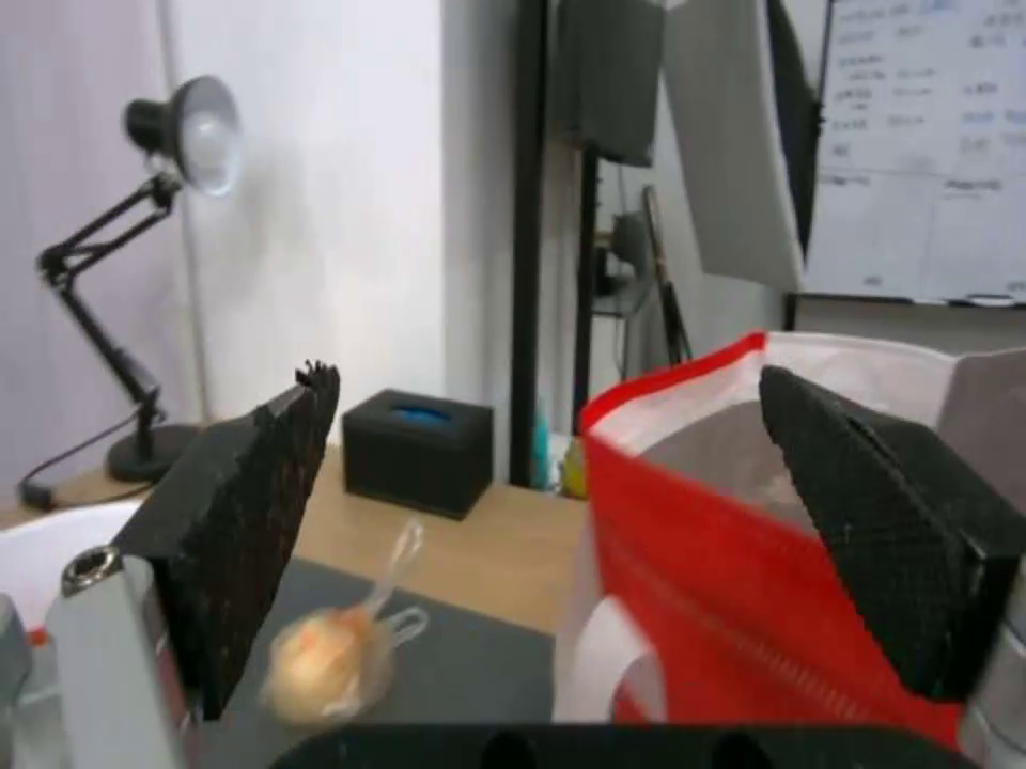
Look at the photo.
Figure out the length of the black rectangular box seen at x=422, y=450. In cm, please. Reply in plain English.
The physical length of the black rectangular box seen at x=422, y=450 comes to roughly 22.8cm.

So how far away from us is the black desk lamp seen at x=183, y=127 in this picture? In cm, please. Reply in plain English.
From where the picture was taken, the black desk lamp seen at x=183, y=127 is about 69.5cm away.

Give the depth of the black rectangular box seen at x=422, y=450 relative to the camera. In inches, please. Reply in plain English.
From the viewpoint of this photo, the black rectangular box seen at x=422, y=450 is 28.9in away.

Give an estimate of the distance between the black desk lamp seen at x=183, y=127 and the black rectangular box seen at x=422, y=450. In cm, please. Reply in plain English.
distance from the black desk lamp seen at x=183, y=127 to the black rectangular box seen at x=422, y=450 is roughly 46.0cm

